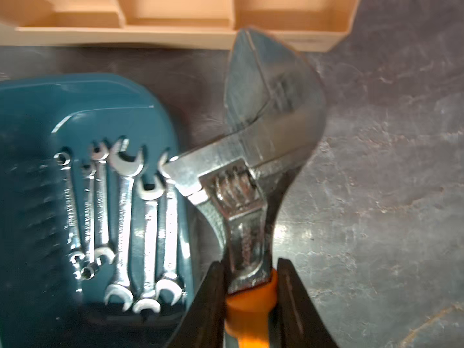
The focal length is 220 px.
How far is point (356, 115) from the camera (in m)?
0.21
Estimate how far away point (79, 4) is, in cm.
18.7
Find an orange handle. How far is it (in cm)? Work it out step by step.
Position in the image: (250, 305)
Endpoints: (226, 306), (272, 309)
Apparent size = √((272 − 226)² + (309 − 306)²) = 46 px
Actual size ≈ 1.6 cm
Distance = focal length × actual size / apparent size = 220 × 1.6 / 46 = 7.7 cm
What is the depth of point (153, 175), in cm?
22.0
